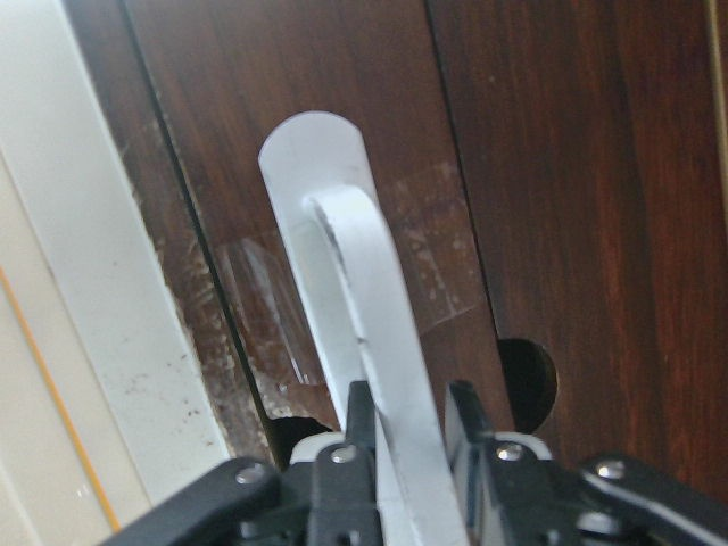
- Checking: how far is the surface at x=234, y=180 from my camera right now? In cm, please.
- About 15.9 cm.
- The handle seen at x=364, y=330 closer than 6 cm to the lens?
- No.
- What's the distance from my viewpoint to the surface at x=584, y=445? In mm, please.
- About 207 mm.
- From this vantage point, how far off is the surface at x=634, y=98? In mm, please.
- About 182 mm.
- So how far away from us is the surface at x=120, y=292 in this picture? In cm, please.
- About 16.2 cm.
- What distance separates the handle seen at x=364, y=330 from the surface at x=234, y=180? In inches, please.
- About 2.4 in.
